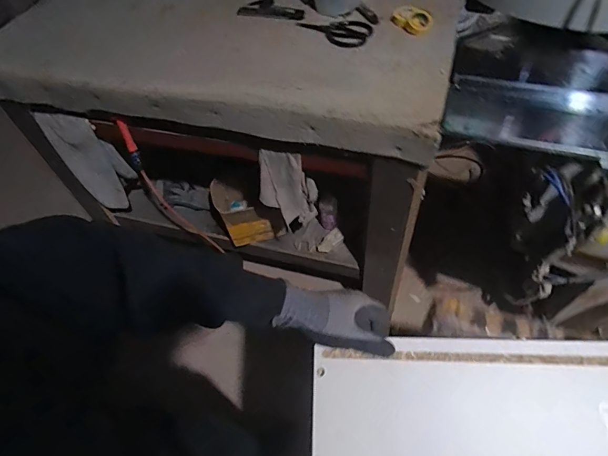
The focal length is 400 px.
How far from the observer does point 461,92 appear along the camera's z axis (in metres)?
0.777

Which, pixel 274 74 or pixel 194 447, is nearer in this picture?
pixel 194 447

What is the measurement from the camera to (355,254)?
130.8 cm

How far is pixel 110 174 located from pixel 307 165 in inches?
25.71

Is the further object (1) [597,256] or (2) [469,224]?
(2) [469,224]

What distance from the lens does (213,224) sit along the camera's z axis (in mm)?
1466

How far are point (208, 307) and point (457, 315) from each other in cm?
34.6

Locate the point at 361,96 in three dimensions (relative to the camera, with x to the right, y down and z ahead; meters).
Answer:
(0.116, -0.267, 0.809)

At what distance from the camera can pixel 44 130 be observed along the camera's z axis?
3.600 ft

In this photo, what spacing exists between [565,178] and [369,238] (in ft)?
1.639

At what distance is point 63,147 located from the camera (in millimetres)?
1137

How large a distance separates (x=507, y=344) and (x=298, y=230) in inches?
37.31

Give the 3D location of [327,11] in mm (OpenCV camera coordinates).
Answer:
(60, -543, 997)

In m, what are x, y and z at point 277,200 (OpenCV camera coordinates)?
(-0.070, -0.073, 1.075)

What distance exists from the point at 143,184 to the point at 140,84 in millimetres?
712

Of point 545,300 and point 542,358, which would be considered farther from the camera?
point 545,300

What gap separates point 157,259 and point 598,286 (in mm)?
1080

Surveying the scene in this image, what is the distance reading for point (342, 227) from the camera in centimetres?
130.6

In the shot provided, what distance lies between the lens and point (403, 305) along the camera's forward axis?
61.31 inches

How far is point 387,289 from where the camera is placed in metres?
1.212

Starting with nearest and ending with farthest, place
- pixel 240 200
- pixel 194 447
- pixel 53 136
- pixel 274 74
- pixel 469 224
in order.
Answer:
pixel 194 447 → pixel 274 74 → pixel 53 136 → pixel 240 200 → pixel 469 224

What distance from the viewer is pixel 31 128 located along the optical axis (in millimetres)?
1115

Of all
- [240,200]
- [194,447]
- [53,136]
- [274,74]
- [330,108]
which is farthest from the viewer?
[240,200]
